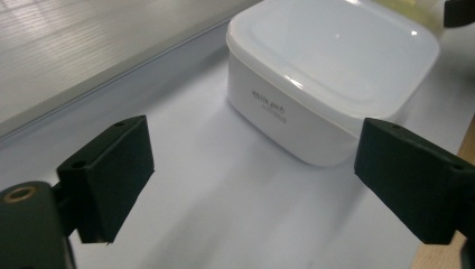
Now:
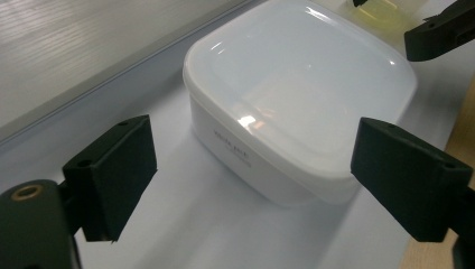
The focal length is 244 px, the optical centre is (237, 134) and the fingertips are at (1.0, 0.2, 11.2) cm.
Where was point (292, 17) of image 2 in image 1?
out of view
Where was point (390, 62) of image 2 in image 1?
[412, 32]
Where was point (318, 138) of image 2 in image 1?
[353, 90]
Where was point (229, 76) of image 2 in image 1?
[268, 40]
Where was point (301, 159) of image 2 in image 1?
[339, 104]
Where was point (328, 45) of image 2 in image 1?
[356, 20]
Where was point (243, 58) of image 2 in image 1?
[280, 27]
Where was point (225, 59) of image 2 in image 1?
[265, 27]
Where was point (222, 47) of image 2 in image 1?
[261, 18]
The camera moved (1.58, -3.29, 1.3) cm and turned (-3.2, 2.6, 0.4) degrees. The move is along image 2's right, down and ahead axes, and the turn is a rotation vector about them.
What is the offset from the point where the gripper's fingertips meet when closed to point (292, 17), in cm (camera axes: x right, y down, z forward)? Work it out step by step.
Same point in image 1: out of view, so can't triangulate
Depth ≈ 16.0 cm
Right of the camera ≈ 3.7 cm
Down from the camera ≈ -7.8 cm
Offset = (right, down, depth) - fingertips = (3.7, -7.8, 16.0) - (1.0, 0.2, 11.2) = (2.7, -8.0, 4.8) cm
Between the fingers? no
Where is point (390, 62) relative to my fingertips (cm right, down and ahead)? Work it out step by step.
Same point in image 1: (412, 32)
Lens distortion: small
With the camera's turn undone = (412, 32) rotated by (3.2, -2.6, -0.4) degrees = (399, 18)
Shift in y = 18 - 62 = -44 px
Pixels from centre = 18 - 134 = -116 px
Depth = (focal length · move down - pixels from centre · move ahead) / shift = (244 · (-3.29) - (-116) · 1.3) / (-44) = (-802.76 - (-150.8)) / (-44) = -651.96 / (-44) = 14.8 cm
Right of the camera = (x - centre x) · depth / focal length = (390 - 237) · 14.8 / 244 = 9.3 cm
Down from the camera = (y - centre y) · depth / focal length = (62 - 134) · 14.8 / 244 = -4.4 cm
Offset = (right, down, depth) - fingertips = (9.3, -4.4, 14.8) - (1.0, 0.2, 11.2) = (8.3, -4.6, 3.6) cm
Between the fingers? no
